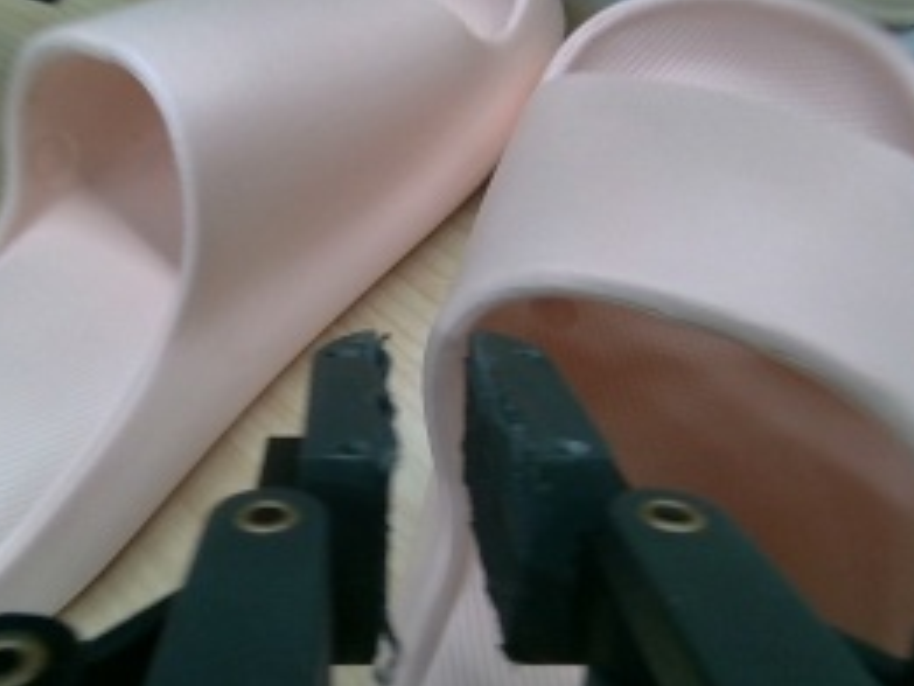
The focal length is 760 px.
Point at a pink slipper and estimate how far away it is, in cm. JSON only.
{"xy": [264, 120], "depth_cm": 16.0}
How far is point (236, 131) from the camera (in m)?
0.156
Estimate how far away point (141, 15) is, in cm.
16.9
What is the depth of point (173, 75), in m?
0.152
